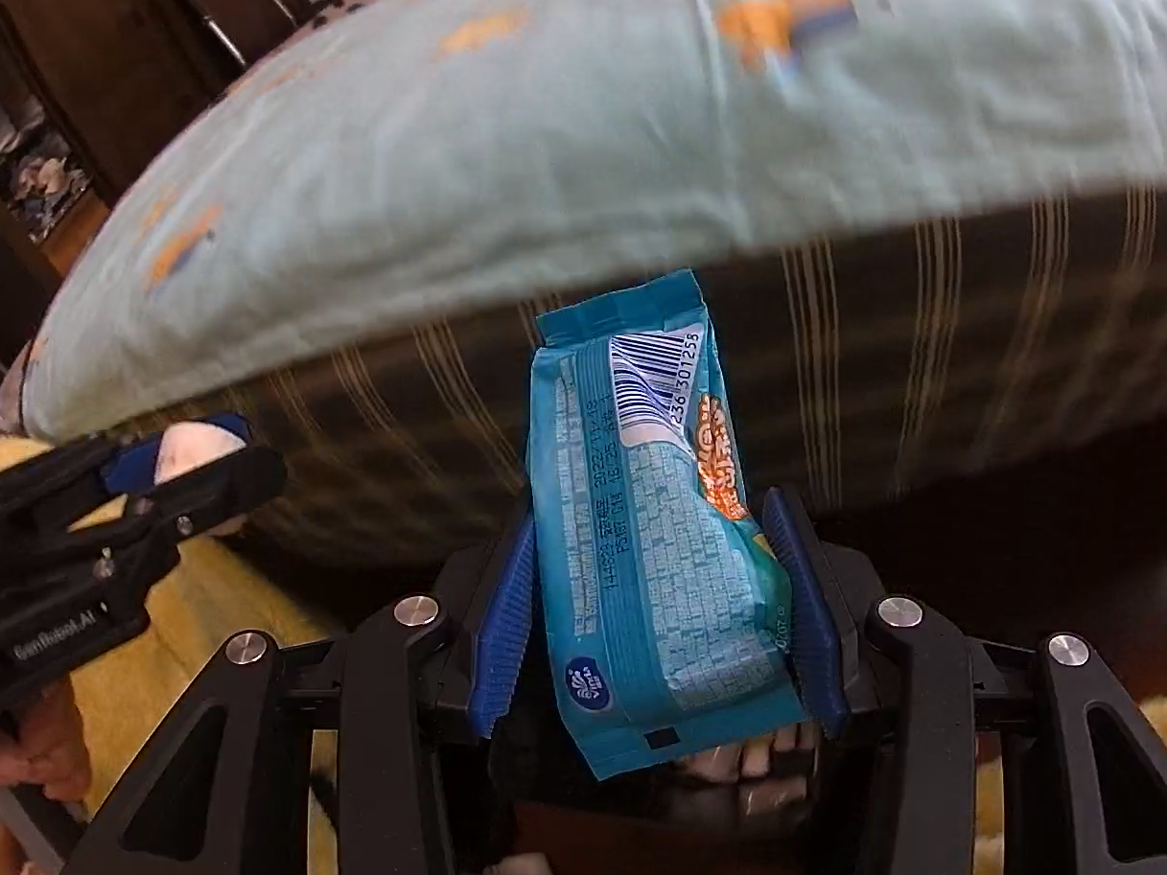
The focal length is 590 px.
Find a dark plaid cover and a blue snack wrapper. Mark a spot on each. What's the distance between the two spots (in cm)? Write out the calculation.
Dark plaid cover: at (884, 363), depth: about 18.4 cm
Blue snack wrapper: at (665, 597), depth: about 8.8 cm
Offset across the image: about 8.3 cm
Depth offset = 18.4 - 8.8 = 9.6 cm
Total distance = sqrt(offset across the image^2 + depth offset^2) = sqrt(8.3^2 + 9.6^2) = 12.7 cm
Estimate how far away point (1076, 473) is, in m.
0.390
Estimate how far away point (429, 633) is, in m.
0.071
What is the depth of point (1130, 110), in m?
0.131
